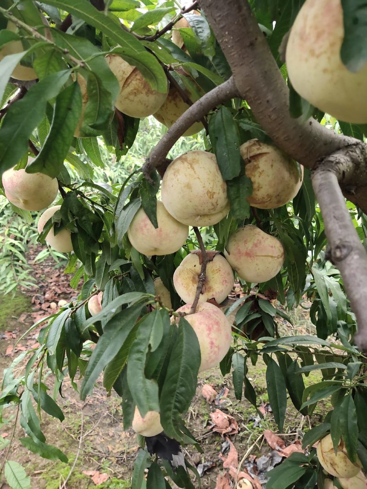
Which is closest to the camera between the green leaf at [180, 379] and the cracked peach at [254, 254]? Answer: green leaf
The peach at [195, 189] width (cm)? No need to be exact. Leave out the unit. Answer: 8
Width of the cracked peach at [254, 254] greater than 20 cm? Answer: no
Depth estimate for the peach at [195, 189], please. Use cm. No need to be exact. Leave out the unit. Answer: 50
